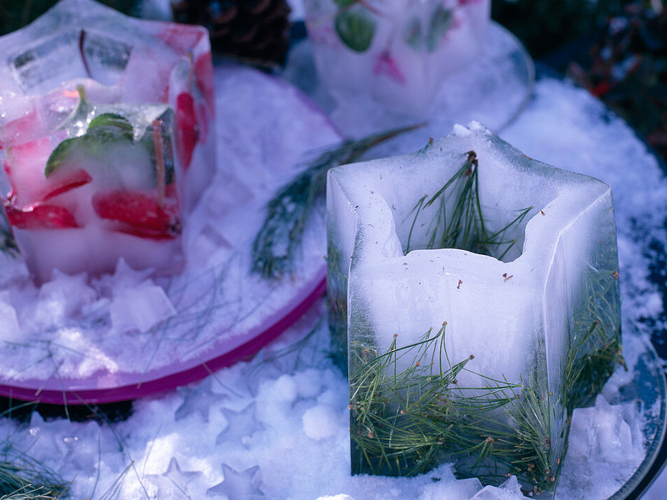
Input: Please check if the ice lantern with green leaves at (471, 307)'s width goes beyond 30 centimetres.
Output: no
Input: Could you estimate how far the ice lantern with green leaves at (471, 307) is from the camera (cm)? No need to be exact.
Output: It's 52 centimetres away.
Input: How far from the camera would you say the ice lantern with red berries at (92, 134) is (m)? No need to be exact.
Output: It's about 0.60 metres away.
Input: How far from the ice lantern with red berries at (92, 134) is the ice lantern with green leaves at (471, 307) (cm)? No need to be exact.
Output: I'd say 22 centimetres.
